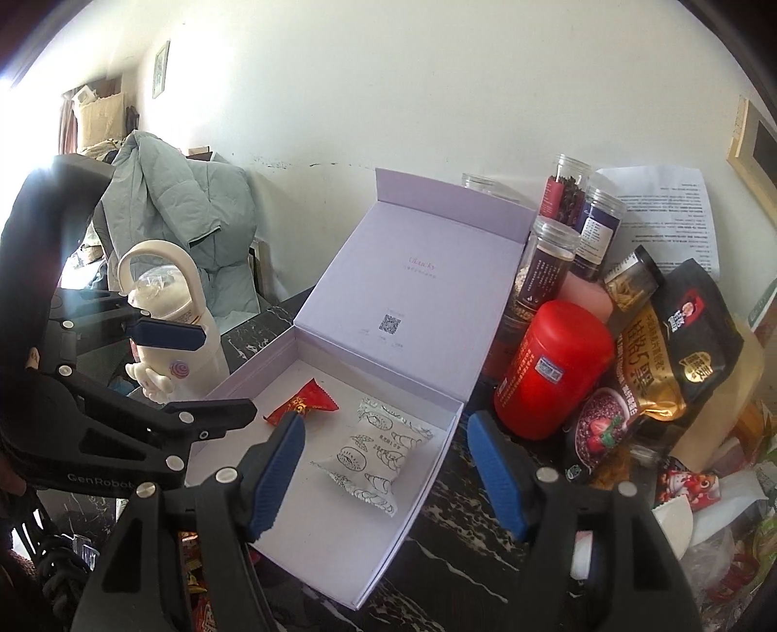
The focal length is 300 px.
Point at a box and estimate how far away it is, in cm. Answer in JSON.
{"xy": [427, 266], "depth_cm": 35.8}
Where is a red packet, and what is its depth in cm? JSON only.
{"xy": [311, 398], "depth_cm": 31.4}
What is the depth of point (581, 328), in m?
0.26
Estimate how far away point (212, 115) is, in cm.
75.0
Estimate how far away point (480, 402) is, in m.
0.37
